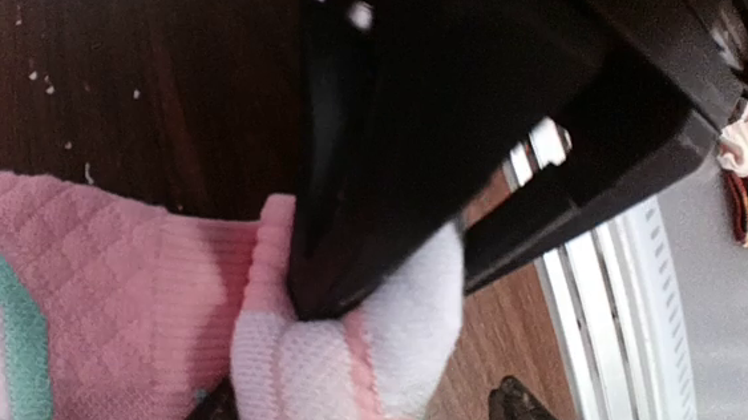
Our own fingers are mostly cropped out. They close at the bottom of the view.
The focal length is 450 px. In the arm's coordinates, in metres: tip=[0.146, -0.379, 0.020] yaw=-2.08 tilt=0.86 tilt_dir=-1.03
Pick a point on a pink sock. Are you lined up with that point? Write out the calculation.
Pink sock: at (64, 290)
Spot straight below the gripper: (372, 400)
Error right in the picture ≈ -0.069 m
Error up in the picture ≈ 0.020 m
Picture right, in the arm's axes = (cos(yaw), sin(yaw)) = (cos(-2.08), sin(-2.08)) = (-0.487, -0.873)
Picture up, in the arm's axes = (-sin(yaw), cos(yaw)) = (0.873, -0.487)
Move = error right × picture right + error up × picture up = -0.069 × (-0.487, -0.873) + 0.020 × (0.873, -0.487) = (0.051, 0.050) m
Goal = tip + move = (0.146, -0.379) + (0.051, 0.050) = (0.197, -0.329) m
Length of the move = √(0.051² + 0.050²) = 0.071 m
Lined up (within 0.02 m)? 0.071 ≥ 0.02, so no
